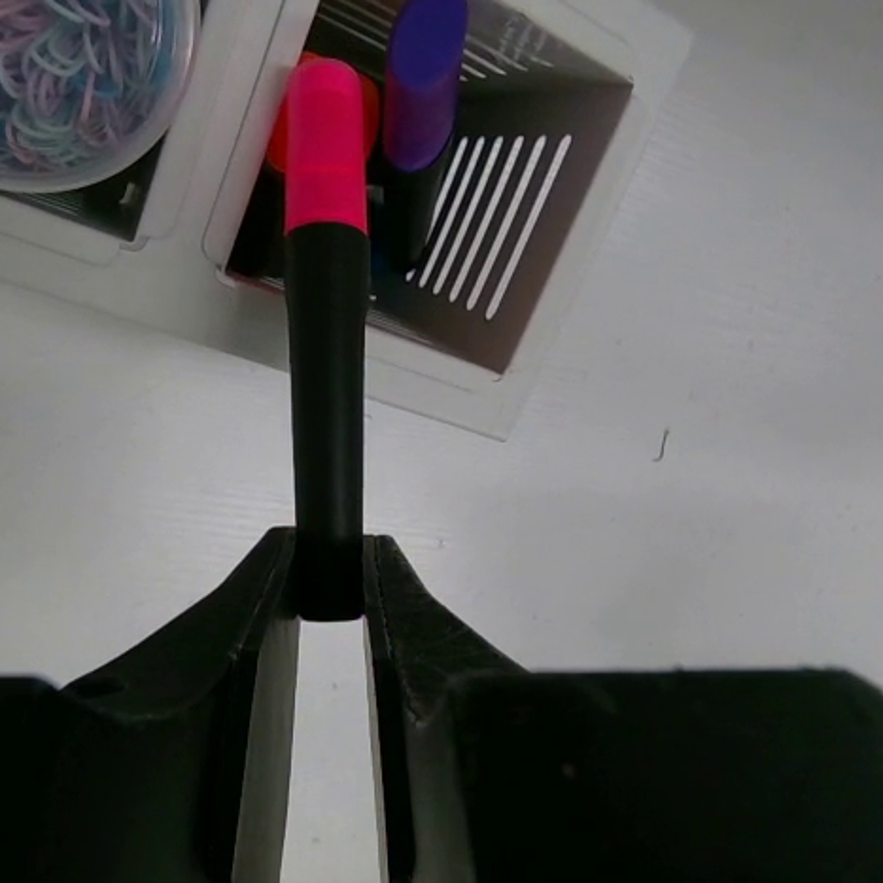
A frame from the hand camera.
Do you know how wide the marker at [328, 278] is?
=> about 14 millimeters
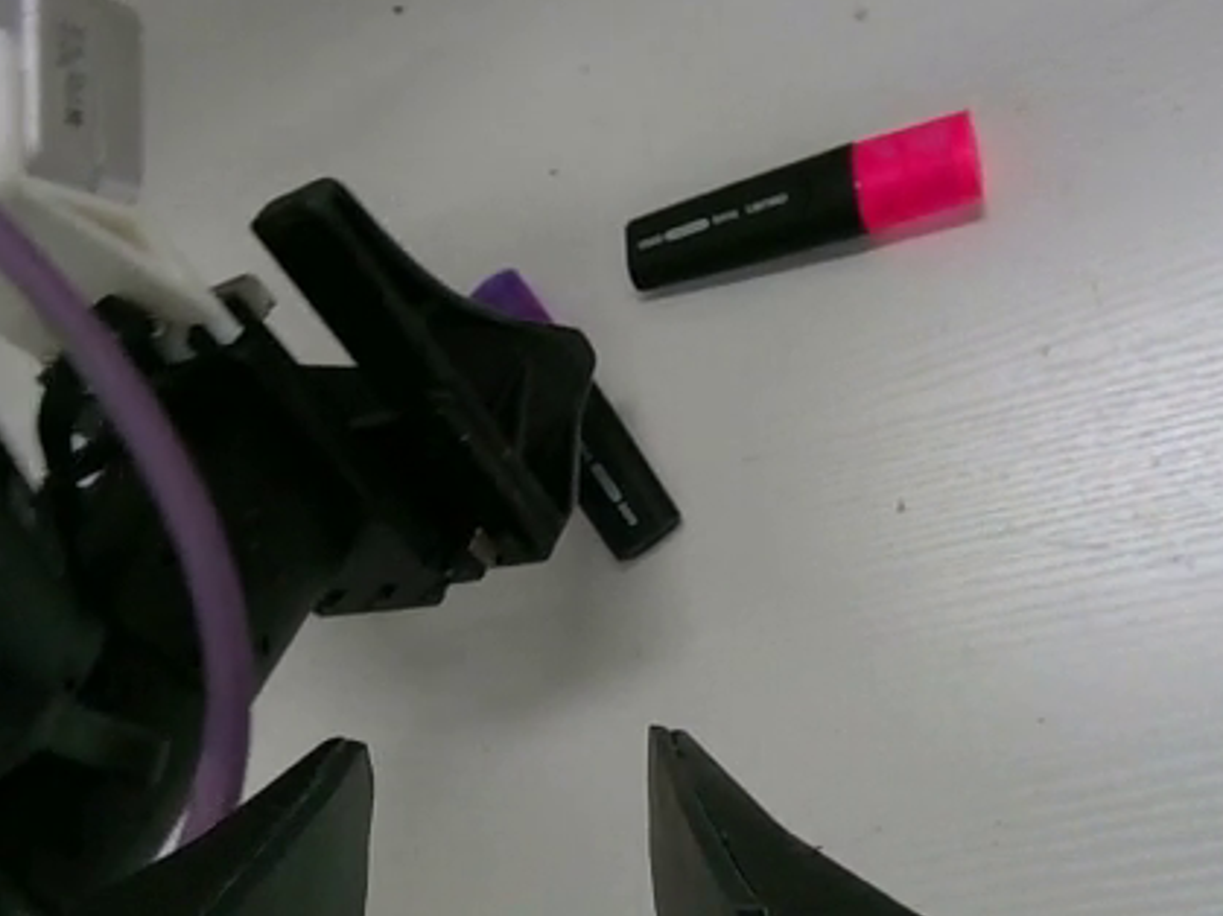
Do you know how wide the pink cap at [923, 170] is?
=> about 33 millimeters
